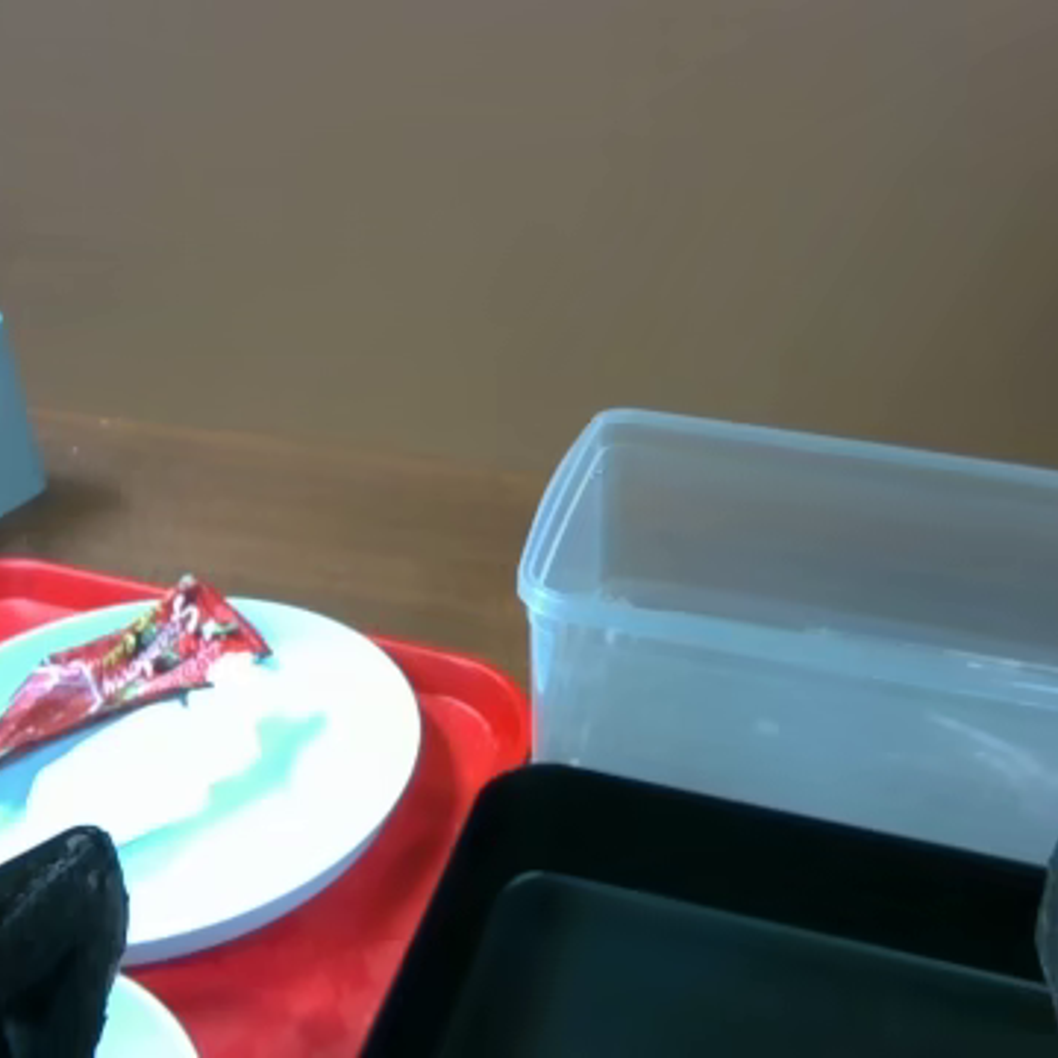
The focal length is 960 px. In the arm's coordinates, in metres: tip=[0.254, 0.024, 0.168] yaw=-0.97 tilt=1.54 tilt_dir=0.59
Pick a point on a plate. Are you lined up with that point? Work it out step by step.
Plate: at (233, 862)
Spot straight below the gripper: below the image
Gap right in the image ≈ -0.099 m
Gap up in the image ≈ 0.161 m
Image right, in the arm's axes = (cos(yaw), sin(yaw)) = (cos(-0.97), sin(-0.97)) = (0.565, -0.825)
Image up, in the arm's axes = (-sin(yaw), cos(yaw)) = (0.825, 0.565)
Move = gap right × image right + gap up × image up = -0.099 × (0.565, -0.825) + 0.161 × (0.825, 0.565) = (0.077, 0.173) m
Target = tip + move = (0.254, 0.024) + (0.077, 0.173) = (0.331, 0.197) m
Distance to move = √(0.077² + 0.173²) = 0.189 m
Lined up (within 0.02 m)? 0.189 ≥ 0.02, so no
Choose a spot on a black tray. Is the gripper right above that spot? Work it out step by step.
Black tray: at (659, 921)
Spot straight below the gripper: below the image
Gap right in the image ≈ 0.042 m
Gap up in the image ≈ 0.154 m
Image right, in the arm's axes = (cos(yaw), sin(yaw)) = (cos(-0.97), sin(-0.97)) = (0.565, -0.825)
Image up, in the arm's axes = (-sin(yaw), cos(yaw)) = (0.825, 0.565)
Move = gap right × image right + gap up × image up = 0.042 × (0.565, -0.825) + 0.154 × (0.825, 0.565) = (0.151, 0.052) m
Target = tip + move = (0.254, 0.024) + (0.151, 0.052) = (0.405, 0.076) m
Distance to move = √(0.151² + 0.052²) = 0.160 m
Lined up (within 0.02 m)? 0.160 ≥ 0.02, so no
